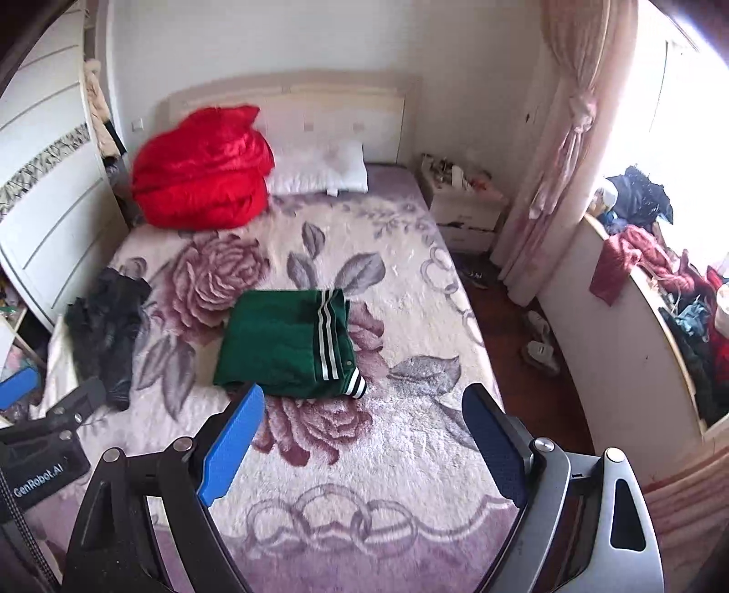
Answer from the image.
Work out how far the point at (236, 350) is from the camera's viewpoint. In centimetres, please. The z-distance from the camera to the point at (236, 350) is 74.8 cm.
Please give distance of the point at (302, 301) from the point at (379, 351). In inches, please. The segment joining the point at (302, 301) and the point at (379, 351) has a length of 11.4 in.
